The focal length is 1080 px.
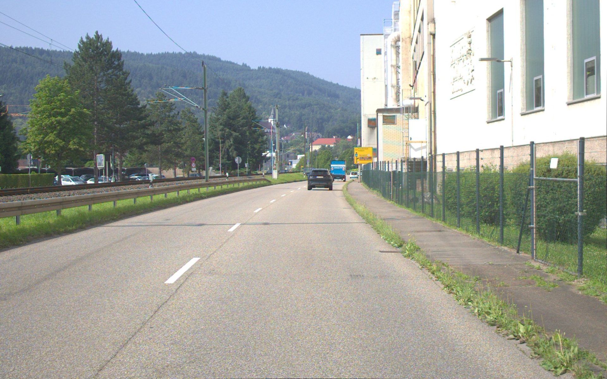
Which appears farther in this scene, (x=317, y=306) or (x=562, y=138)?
(x=562, y=138)

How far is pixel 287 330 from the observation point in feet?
34.2

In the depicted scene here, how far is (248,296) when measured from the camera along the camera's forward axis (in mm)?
13166

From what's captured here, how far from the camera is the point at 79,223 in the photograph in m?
26.2

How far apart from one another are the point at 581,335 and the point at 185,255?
33.5 feet

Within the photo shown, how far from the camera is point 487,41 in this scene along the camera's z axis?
142ft

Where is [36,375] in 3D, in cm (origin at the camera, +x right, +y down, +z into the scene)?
(-195, 139, 798)

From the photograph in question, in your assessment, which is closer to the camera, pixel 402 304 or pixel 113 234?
pixel 402 304

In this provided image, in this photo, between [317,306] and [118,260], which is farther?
[118,260]

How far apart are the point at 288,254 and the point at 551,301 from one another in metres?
7.71

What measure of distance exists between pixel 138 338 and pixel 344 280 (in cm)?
563

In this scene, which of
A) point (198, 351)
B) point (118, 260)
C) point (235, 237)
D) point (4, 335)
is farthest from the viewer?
point (235, 237)

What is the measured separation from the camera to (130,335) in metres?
9.93

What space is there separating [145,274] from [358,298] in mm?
3929

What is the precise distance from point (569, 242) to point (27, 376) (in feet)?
44.8

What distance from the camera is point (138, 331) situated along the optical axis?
10218mm

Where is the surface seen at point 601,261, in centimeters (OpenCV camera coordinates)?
(462, 116, 1668)

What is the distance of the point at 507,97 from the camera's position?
40.5 m

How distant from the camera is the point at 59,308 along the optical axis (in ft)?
38.8

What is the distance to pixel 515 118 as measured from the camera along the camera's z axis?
38.6 meters

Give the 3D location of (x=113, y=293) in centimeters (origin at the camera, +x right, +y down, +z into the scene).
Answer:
(-230, 131, 1323)

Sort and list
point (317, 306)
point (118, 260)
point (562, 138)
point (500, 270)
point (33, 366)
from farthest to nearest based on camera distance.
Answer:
point (562, 138), point (118, 260), point (500, 270), point (317, 306), point (33, 366)

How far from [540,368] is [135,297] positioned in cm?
578
